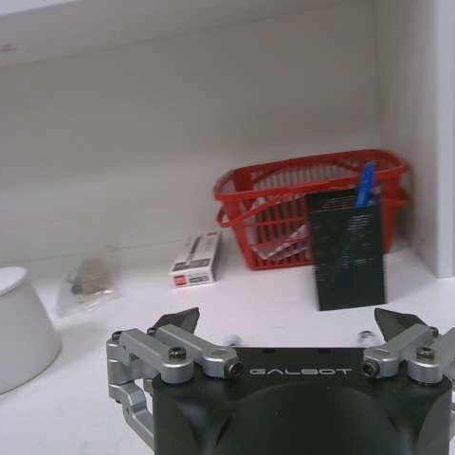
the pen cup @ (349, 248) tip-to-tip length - 0.130 metres.
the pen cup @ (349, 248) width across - 0.070 metres.
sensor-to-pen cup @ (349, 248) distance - 0.365 metres.
